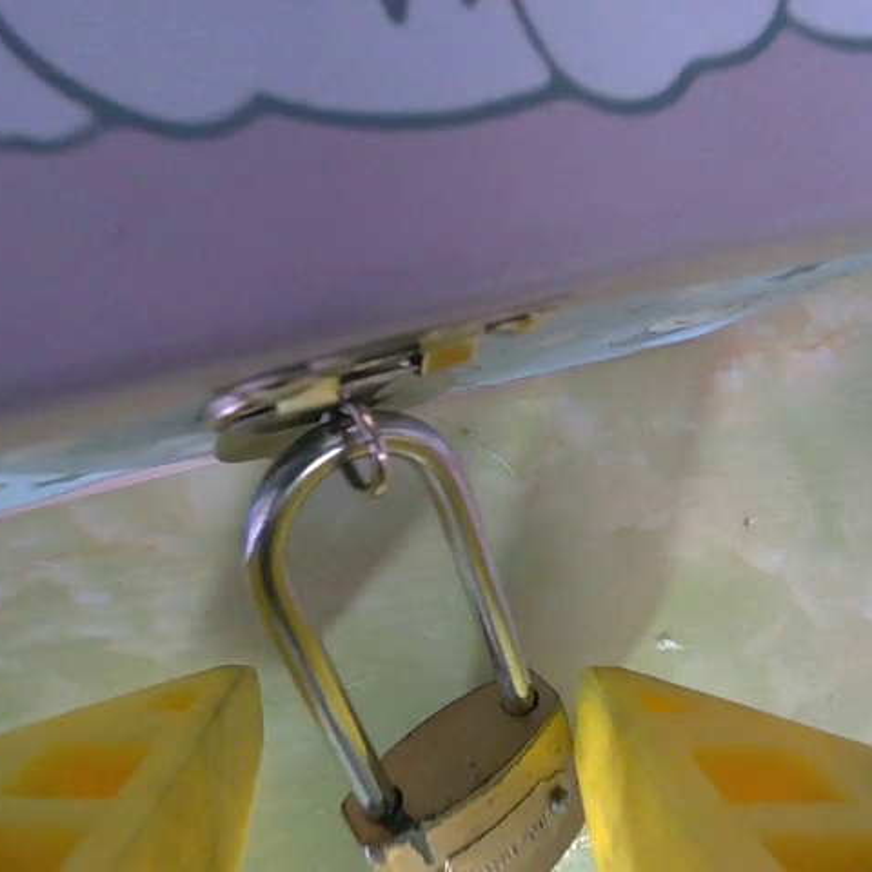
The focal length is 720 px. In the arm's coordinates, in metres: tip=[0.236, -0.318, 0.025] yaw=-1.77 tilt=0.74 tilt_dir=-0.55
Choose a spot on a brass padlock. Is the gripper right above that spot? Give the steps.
Brass padlock: pixel (475, 794)
Where the gripper would land: (395, 649)
Gap right in the picture ~ 0.004 m
Gap up in the picture ~ -0.015 m
Picture right, in the arm's axes = (cos(yaw), sin(yaw)) = (cos(-1.77), sin(-1.77)) = (-0.198, -0.980)
Picture up, in the arm's axes = (-sin(yaw), cos(yaw)) = (0.980, -0.198)
Move = gap right * picture right + gap up * picture up = 0.004 * (-0.198, -0.980) + (-0.015) * (0.980, -0.198) = (-0.015, -0.001) m
Target = tip + move = (0.236, -0.318) + (-0.015, -0.001) = (0.221, -0.319) m
Distance to move = sqrt((-0.015)**2 + (-0.001)**2) = 0.015 m
Lined up (within 0.02 m)? 0.015 < 0.02, so yes
